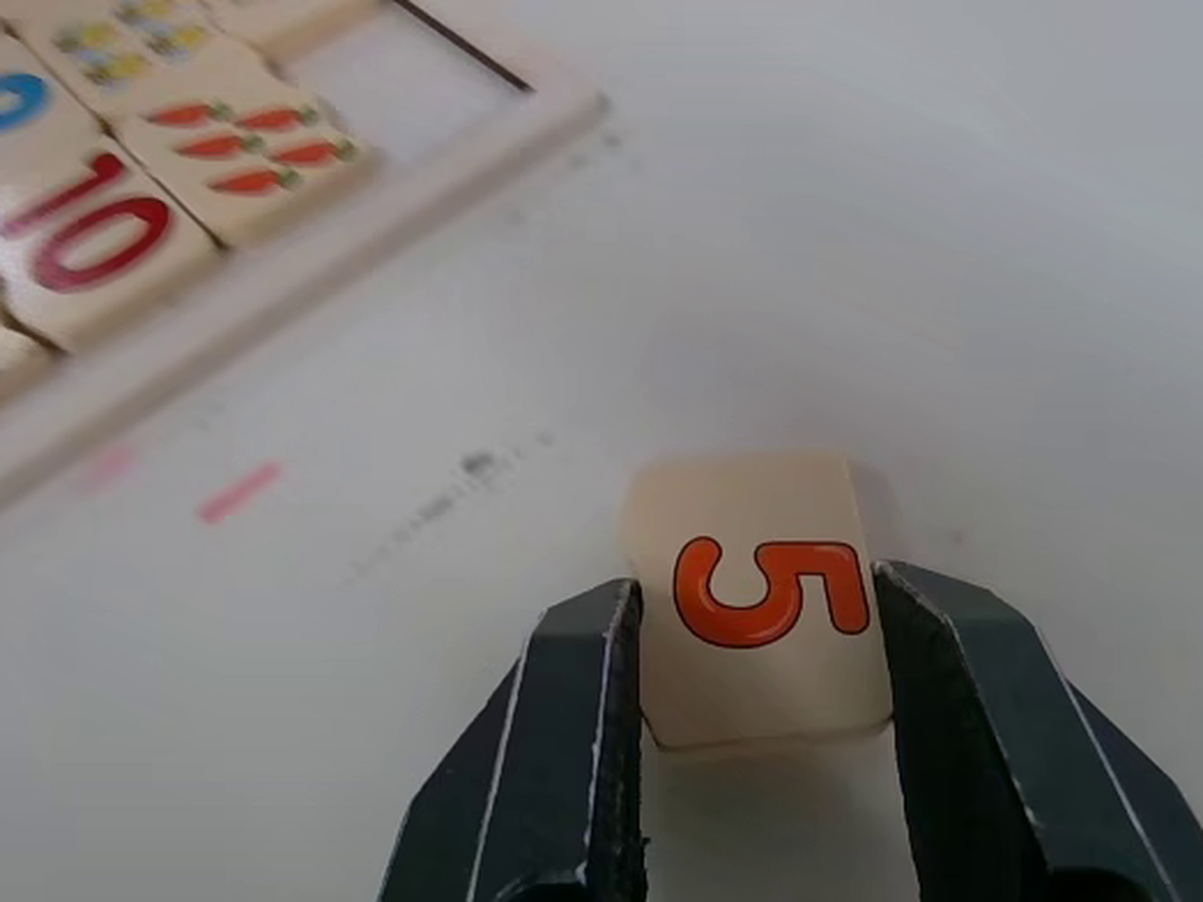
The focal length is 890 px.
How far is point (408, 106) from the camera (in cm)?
14.9
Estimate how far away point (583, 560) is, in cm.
11.1
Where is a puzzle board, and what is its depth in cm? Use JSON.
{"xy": [256, 143], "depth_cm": 14.2}
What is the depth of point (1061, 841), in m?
0.06
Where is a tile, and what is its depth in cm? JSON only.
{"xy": [86, 242], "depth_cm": 13.2}
